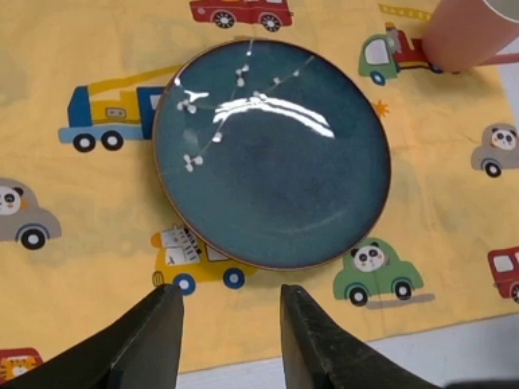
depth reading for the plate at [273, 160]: 47.4 centimeters
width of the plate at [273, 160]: 21.3 centimeters
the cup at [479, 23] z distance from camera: 48.3 centimeters
